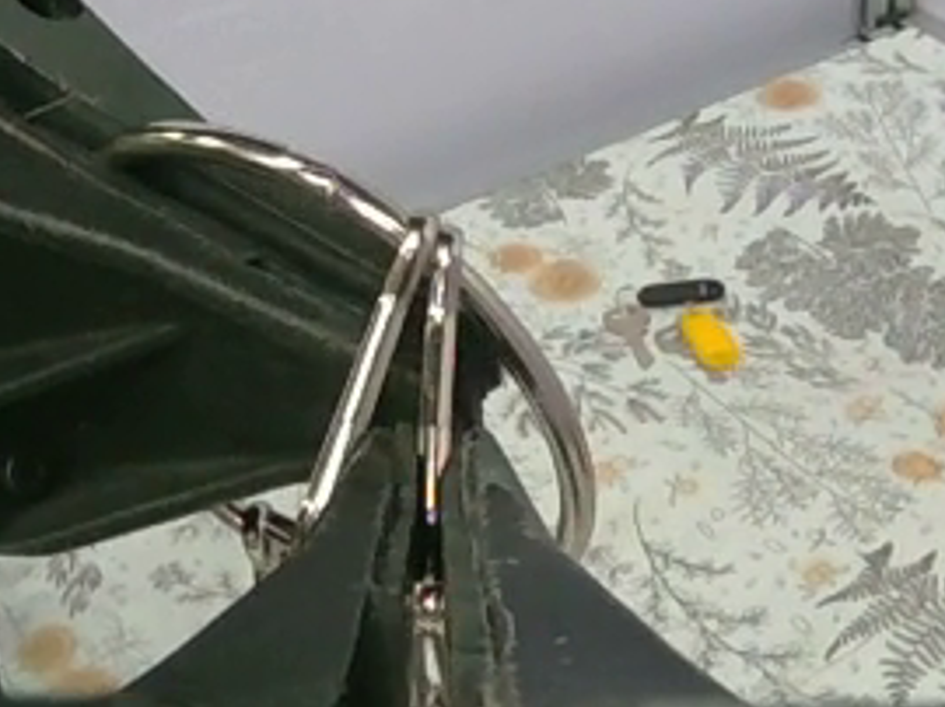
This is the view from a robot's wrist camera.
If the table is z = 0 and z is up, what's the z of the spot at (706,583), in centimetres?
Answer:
0.0
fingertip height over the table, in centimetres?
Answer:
38.2
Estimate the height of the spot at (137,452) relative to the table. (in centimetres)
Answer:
36.4
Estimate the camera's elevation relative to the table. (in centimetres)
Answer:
48.5
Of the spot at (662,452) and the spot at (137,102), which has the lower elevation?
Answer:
spot at (662,452)
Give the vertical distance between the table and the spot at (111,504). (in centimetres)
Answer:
35.7
